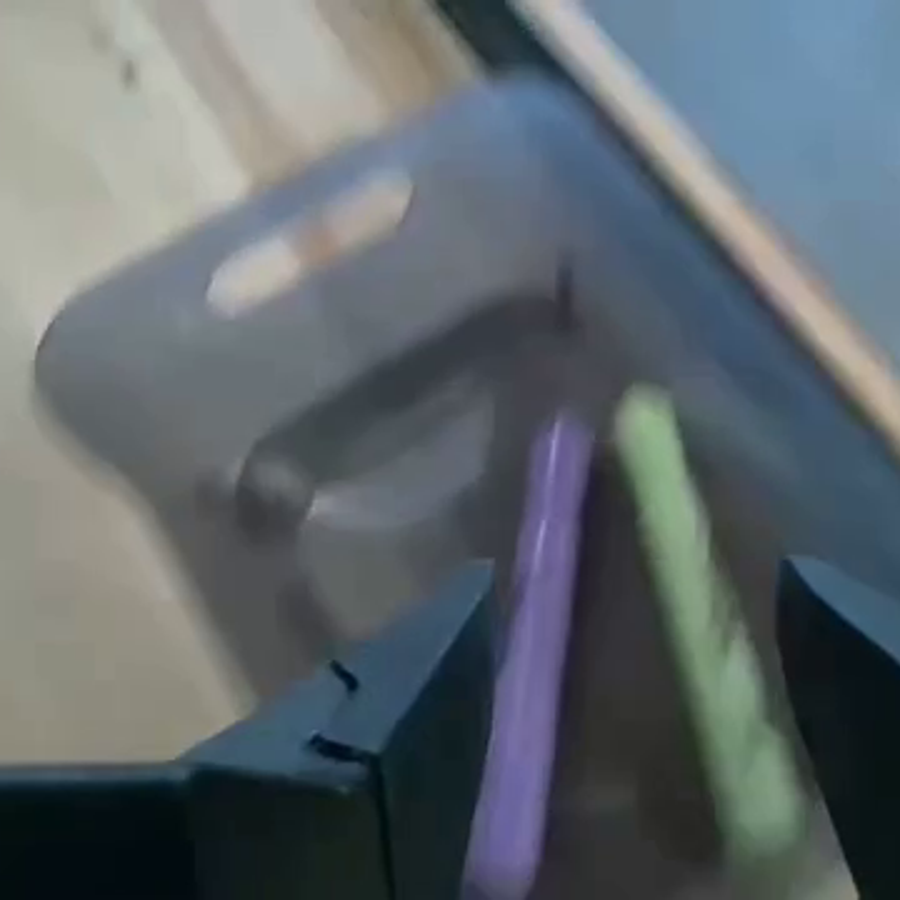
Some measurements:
Would light from a torch held at the purple marker at pixel x=536, y=601 have to travel left or right across the picture to reach the green marker at pixel x=701, y=601?

right

If this photo were rotated a quarter turn counterclockwise, would the green marker at pixel x=701, y=601 end up below or above the purple marker at pixel x=536, y=601?

above

